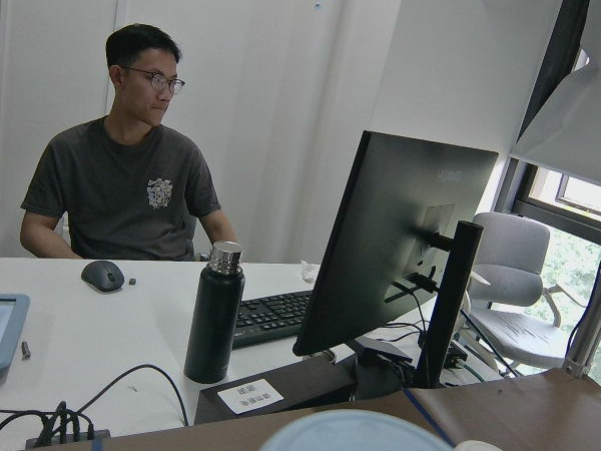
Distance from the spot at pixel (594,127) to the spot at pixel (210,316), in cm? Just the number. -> 211.6
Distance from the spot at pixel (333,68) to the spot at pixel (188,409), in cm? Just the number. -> 179.1
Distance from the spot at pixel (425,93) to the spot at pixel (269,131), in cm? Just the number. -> 85.9
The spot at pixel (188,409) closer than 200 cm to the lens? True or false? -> true
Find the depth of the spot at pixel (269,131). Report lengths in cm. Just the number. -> 249.2
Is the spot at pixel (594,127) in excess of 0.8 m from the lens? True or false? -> true
